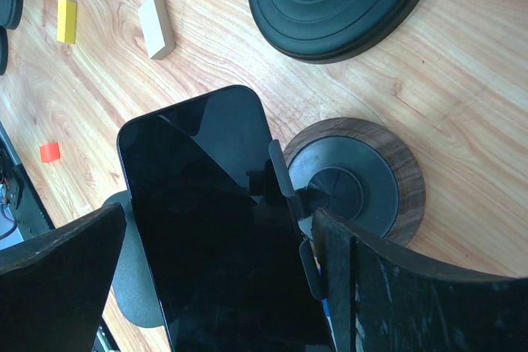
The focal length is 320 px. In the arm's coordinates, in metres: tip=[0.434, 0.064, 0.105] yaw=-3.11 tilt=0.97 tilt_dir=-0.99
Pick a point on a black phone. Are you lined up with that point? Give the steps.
Black phone: at (201, 183)
Going straight down, the gripper lands at: (216, 212)
Gap right in the image ~ -0.001 m
Gap up in the image ~ 0.015 m
Image right, in the arm's axes = (cos(yaw), sin(yaw)) = (cos(-3.11), sin(-3.11)) = (-1.000, -0.032)
Image up, in the arm's axes = (-sin(yaw), cos(yaw)) = (0.032, -1.000)
Move = gap right * image right + gap up * image up = -0.001 * (-1.000, -0.032) + 0.015 * (0.032, -1.000) = (0.001, -0.015) m
Goal = tip + move = (0.434, 0.064) + (0.001, -0.015) = (0.435, 0.049) m
Distance to move = sqrt(0.001**2 + (-0.015)**2) = 0.015 m
Lined up (within 0.02 m)? 0.015 < 0.02, so yes
